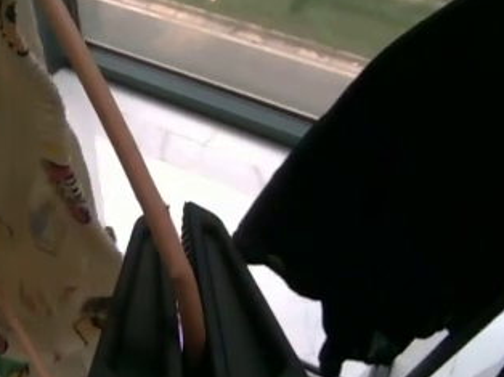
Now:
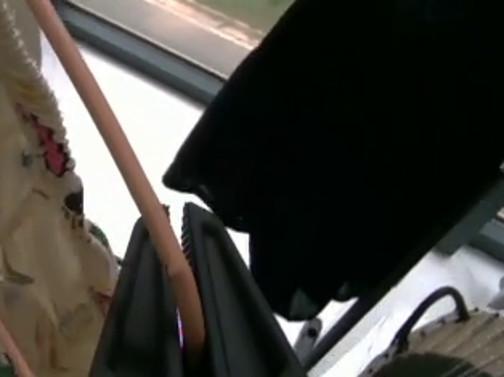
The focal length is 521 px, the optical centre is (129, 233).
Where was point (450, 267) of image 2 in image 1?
out of view
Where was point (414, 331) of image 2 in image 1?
out of view
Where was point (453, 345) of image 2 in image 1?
out of view
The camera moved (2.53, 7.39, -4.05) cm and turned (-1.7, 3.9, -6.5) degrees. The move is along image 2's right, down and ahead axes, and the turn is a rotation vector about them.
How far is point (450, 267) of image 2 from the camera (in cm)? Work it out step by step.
In image 1: out of view, so can't triangulate
Estimated depth ≈ 144.6 cm
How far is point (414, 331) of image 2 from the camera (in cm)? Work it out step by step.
In image 1: out of view, so can't triangulate
Estimated depth ≈ 79.1 cm
